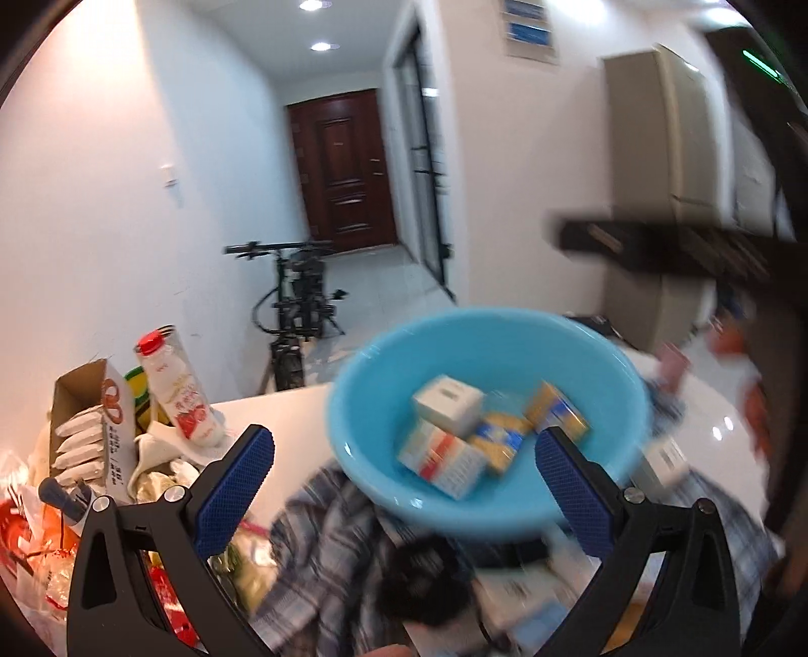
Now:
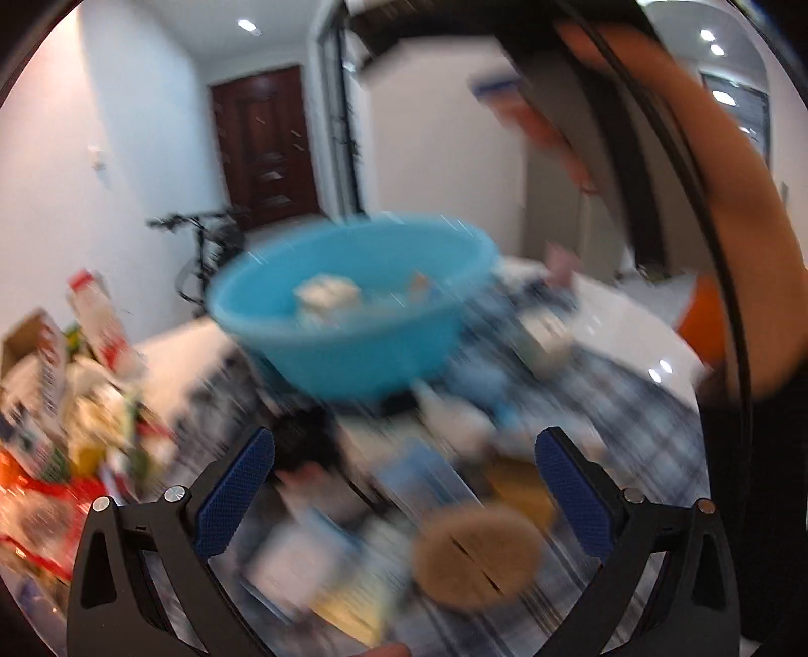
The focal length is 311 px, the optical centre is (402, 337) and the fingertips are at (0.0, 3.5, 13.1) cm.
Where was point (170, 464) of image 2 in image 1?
[275, 583]
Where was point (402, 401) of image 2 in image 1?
[533, 547]
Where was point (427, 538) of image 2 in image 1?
out of view
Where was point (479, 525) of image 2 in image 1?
out of view
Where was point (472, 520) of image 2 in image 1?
out of view
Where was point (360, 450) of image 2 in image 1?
[499, 608]
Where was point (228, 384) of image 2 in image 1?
[339, 501]
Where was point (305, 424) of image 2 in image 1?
[430, 559]
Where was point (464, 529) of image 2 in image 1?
out of view
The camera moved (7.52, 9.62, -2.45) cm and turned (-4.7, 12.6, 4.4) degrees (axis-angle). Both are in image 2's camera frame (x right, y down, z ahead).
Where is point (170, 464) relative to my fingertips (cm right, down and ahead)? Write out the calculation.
Match in image 1: (275, 583)
Lens distortion: too large to triangulate
Estimated depth: about 20.2 cm
Right of the camera: about -20.7 cm
Down from the camera: about 11.3 cm
Offset = (right, down, depth) - fingertips = (-20.7, 11.3, 20.2) - (0.0, 3.5, 13.1) = (-20.7, 7.8, 7.1) cm
Between the fingers? no
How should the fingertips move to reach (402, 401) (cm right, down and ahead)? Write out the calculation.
Match in image 1: (533, 547)
Lens distortion: too large to triangulate
Estimated depth: about 27.1 cm
Right of the camera = (x - centre x) * depth / focal length = (402 - 402) * 27.1 / 311 = 0.0 cm
Down from the camera = (y - centre y) * depth / focal length = (401 - 337) * 27.1 / 311 = 5.6 cm
Offset = (right, down, depth) - fingertips = (0.0, 5.6, 27.1) - (0.0, 3.5, 13.1) = (0.0, 2.1, 14.0) cm
Between the fingers? no
